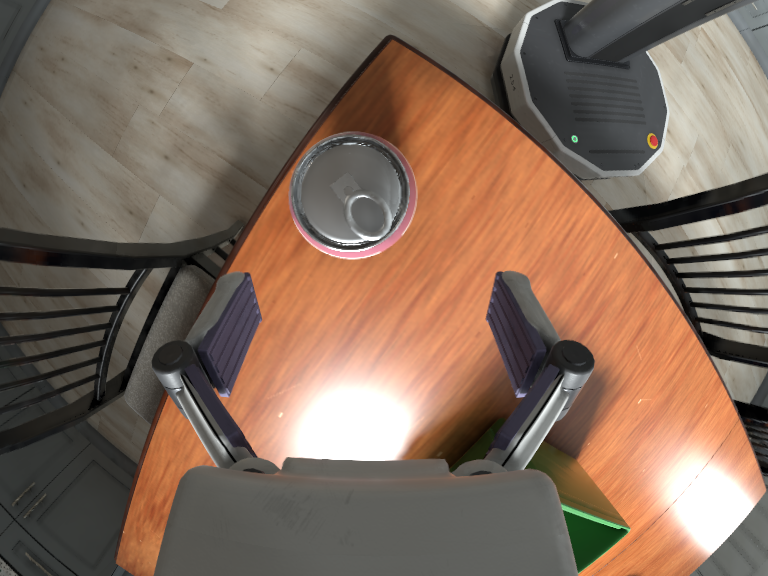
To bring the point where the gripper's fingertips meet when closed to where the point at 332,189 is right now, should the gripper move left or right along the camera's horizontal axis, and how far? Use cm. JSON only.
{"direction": "left", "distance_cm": 1.9}

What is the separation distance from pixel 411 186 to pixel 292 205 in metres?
0.057

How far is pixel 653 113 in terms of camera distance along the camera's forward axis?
0.702m

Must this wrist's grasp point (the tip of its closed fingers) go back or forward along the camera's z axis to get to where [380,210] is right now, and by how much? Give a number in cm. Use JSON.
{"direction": "forward", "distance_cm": 2.0}

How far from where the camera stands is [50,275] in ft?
3.303

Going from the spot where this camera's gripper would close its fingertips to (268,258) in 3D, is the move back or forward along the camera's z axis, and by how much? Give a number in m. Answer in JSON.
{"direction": "forward", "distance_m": 0.135}

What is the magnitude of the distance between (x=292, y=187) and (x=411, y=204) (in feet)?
0.188

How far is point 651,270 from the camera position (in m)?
0.282

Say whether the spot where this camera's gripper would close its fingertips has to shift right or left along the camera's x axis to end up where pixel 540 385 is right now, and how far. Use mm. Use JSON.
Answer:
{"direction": "right", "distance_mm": 47}

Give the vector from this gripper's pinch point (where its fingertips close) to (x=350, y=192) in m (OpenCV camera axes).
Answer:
(-0.011, -0.047, 0.016)

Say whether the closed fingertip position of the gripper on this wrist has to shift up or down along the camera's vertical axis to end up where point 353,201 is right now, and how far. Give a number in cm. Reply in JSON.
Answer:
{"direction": "up", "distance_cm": 4.3}

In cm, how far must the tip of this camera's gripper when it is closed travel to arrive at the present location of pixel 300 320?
16.3

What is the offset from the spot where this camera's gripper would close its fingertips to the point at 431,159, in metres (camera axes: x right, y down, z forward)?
(0.042, -0.105, 0.121)

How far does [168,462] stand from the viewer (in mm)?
318

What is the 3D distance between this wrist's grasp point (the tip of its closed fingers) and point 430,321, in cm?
15.8

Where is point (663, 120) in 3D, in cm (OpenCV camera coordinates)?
(85.3, -51.1, 70.6)

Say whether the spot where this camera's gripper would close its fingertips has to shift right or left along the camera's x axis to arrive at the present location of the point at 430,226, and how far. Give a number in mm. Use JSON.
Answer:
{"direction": "right", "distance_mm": 42}

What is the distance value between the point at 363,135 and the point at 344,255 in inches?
2.37

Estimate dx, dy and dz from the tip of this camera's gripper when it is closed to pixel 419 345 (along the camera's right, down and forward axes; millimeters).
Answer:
(35, 47, 154)

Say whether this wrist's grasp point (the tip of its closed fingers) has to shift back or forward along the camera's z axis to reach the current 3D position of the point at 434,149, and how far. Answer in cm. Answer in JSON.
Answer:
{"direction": "forward", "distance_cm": 11.9}
